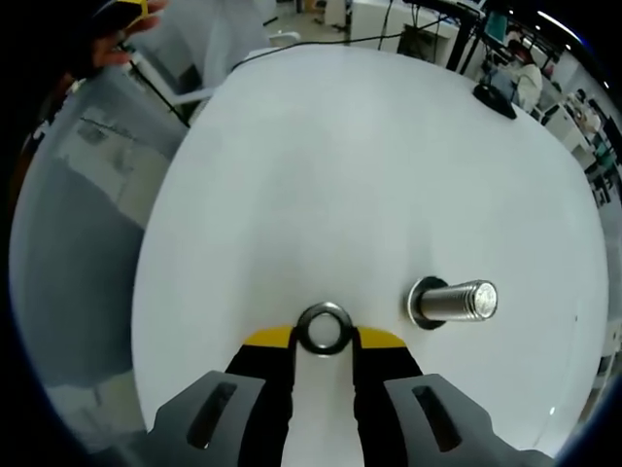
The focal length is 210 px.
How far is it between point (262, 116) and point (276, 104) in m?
0.024

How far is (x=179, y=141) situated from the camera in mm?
209

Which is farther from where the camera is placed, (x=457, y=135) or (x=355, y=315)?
(x=457, y=135)

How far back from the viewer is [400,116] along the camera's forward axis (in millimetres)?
182

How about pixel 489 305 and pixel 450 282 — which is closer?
pixel 489 305

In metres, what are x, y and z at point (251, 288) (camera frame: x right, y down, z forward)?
(-0.046, 0.034, 0.130)

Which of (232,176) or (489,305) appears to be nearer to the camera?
(489,305)

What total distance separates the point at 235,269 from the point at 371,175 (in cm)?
12.6

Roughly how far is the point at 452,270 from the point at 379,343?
0.091 meters

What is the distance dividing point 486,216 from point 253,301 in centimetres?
21.0

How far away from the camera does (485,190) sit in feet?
0.503

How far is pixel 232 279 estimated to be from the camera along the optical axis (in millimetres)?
132

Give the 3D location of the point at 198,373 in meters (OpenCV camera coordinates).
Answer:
(-0.091, 0.102, 0.109)

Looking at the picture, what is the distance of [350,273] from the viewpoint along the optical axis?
133 millimetres

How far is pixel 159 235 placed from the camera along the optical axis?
144 mm

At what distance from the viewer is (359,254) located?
13.7cm

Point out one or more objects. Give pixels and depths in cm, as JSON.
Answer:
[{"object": "washer", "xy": [326, 328], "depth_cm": 12.2}, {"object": "bolt", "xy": [456, 301], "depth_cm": 7.7}]

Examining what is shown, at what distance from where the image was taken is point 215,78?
0.428 m
